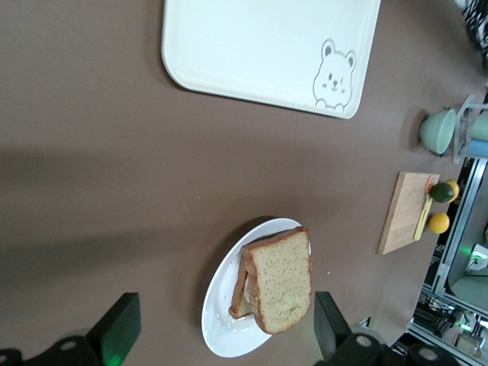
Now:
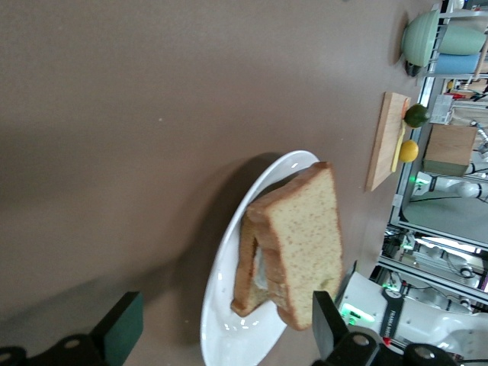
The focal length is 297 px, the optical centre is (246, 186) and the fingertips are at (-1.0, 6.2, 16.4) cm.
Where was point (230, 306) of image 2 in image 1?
[228, 310]
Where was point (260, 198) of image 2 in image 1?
[251, 243]
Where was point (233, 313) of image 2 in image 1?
[229, 315]
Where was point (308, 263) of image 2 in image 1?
[278, 290]
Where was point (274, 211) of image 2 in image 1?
[256, 252]
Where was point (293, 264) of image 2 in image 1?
[266, 287]
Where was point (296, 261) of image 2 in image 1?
[268, 286]
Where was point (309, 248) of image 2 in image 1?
[280, 281]
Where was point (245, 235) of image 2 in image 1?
[242, 265]
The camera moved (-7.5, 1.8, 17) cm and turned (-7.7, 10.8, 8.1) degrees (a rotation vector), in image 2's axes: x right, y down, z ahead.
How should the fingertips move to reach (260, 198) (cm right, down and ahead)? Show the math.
Same point in image 1: (251, 243)
Lens distortion: small
Corrected for the turn = (251, 243) rotated by (7.7, -10.8, -8.1) degrees = (200, 206)
Shift in x = 200 − 260 = -60 px
Pixels from centre = 200 − 246 = -46 px
Depth = (focal length × move right − pixels from centre × move ahead) / shift = (297 × (-7.5) − (-46) × 17) / (-60) = (-2227.5 − (-782)) / (-60) = -1445.5 / (-60) = 24.1 cm
Right of the camera = (x − centre x) × depth / focal length = (260 − 246) × 24.1 / 297 = 1.1 cm
Down from the camera = (y − centre y) × depth / focal length = (198 − 186) × 24.1 / 297 = 1.0 cm
Offset = (right, down, depth) − fingertips = (1.1, 1.0, 24.1) − (-1.0, 6.2, 16.4) = (2.1, -5.2, 7.7) cm
Between the fingers? no
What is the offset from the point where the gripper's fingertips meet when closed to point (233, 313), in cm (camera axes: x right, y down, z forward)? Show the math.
Same point in image 1: (229, 315)
Lens distortion: small
Corrected for the turn = (229, 315) rotated by (7.7, -10.8, -8.1) degrees = (189, 277)
Shift in x = 189 − 233 = -44 px
Pixels from centre = 189 − 246 = -57 px
Depth = (focal length × move right − pixels from centre × move ahead) / shift = (297 × (-7.5) − (-57) × 17) / (-44) = (-2227.5 − (-969)) / (-44) = -1258.5 / (-44) = 28.6 cm
Right of the camera ≈ -1.2 cm
Down from the camera ≈ 12.4 cm
Offset = (right, down, depth) − fingertips = (-1.2, 12.4, 28.6) − (-1.0, 6.2, 16.4) = (-0.2, 6.2, 12.2) cm
Between the fingers? no
